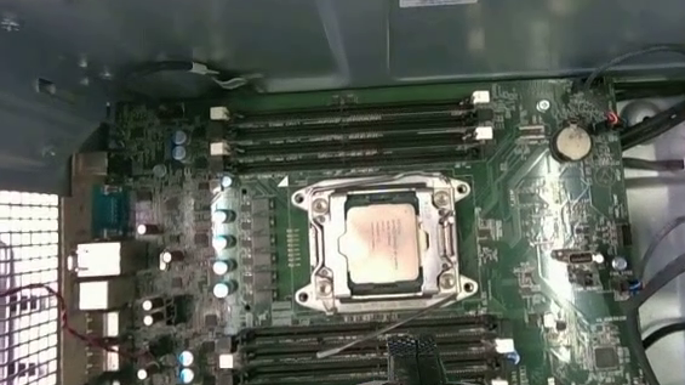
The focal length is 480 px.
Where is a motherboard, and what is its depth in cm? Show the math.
Pixel: (306, 222)
Edge pixels: (133, 277), (629, 244)
Apparent span = √((629 − 133)² + (277 − 244)²) = 497 px
True span ≈ 28.4 cm
Depth = focal length × true span ÷ apparent span = 480 × 28.4 ÷ 497 = 27.4 cm
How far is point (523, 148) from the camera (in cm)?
28.2
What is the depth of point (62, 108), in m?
0.208
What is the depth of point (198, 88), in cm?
26.8
